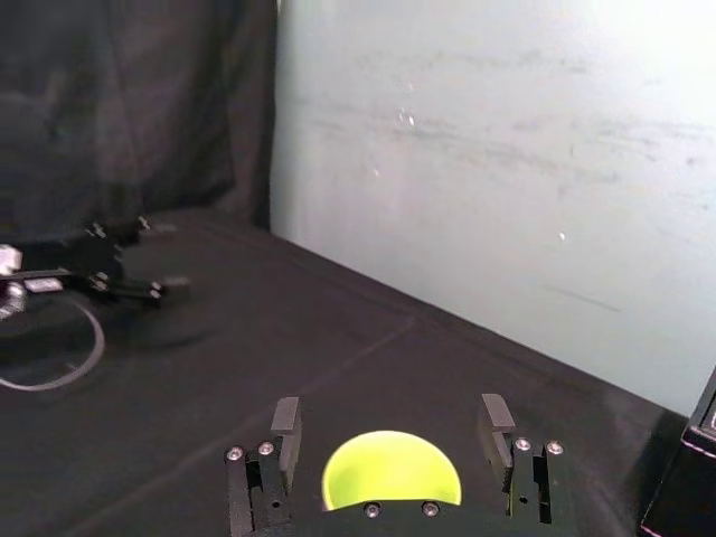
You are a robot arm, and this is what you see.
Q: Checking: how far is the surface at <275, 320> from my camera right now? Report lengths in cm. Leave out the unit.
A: 50.7
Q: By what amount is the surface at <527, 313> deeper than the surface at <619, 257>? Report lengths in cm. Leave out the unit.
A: 13.2
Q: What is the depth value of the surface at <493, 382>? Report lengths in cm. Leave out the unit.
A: 41.8
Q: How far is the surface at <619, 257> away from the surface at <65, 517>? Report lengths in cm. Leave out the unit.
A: 67.4
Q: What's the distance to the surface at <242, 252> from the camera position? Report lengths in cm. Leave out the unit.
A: 68.2
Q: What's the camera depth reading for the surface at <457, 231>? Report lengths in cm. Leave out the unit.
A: 80.8
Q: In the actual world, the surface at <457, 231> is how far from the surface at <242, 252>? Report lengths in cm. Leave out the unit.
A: 38.3
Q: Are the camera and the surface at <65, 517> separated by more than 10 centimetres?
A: yes
